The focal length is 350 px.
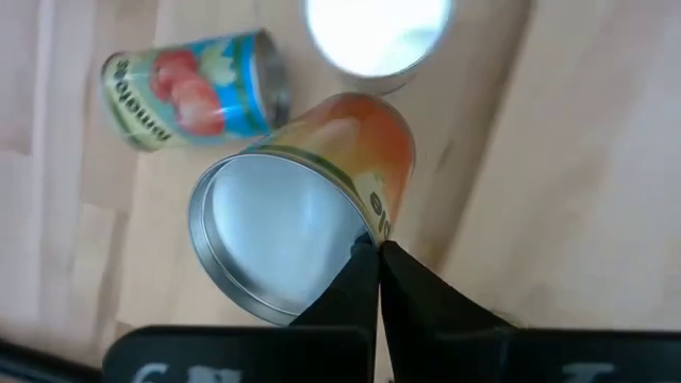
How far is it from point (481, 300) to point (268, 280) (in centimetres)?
16.1

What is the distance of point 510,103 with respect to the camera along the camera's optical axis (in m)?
0.205

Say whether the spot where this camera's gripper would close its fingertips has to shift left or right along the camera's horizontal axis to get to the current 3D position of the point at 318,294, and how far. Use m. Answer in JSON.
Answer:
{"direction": "left", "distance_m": 0.019}

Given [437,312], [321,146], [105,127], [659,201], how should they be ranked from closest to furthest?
1. [437,312]
2. [321,146]
3. [659,201]
4. [105,127]

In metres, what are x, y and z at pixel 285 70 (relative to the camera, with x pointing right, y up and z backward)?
(-0.043, 0.093, -0.257)

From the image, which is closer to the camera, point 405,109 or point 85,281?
point 405,109

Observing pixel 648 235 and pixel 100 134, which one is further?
pixel 100 134

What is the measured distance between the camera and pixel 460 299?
0.069 meters

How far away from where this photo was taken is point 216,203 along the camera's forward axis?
0.406ft

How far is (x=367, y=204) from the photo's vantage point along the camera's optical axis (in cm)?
10.1

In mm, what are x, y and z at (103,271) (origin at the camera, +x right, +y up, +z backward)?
(-216, -69, -307)

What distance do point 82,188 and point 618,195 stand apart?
15.78 inches

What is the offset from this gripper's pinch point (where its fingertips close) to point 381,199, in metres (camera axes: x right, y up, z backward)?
(0.002, 0.018, -0.001)

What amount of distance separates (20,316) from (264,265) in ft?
1.147

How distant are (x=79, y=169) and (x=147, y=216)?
7.0 cm

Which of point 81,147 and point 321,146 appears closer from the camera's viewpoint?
point 321,146

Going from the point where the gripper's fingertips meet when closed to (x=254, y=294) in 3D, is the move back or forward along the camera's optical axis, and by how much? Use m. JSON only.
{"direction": "forward", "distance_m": 0.023}

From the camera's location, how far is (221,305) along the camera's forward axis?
0.302 m

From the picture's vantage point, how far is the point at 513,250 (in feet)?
0.726

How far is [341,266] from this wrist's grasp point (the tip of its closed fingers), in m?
0.018

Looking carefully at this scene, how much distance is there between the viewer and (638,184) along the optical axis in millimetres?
206

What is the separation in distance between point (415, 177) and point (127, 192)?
9.43 inches

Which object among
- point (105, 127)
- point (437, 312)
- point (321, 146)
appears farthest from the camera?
point (105, 127)

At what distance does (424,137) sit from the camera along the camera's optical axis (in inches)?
10.14

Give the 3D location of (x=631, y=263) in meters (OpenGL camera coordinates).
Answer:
(0.182, -0.043, -0.215)

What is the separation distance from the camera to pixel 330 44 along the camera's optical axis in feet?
0.523

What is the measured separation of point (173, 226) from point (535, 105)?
0.284 metres
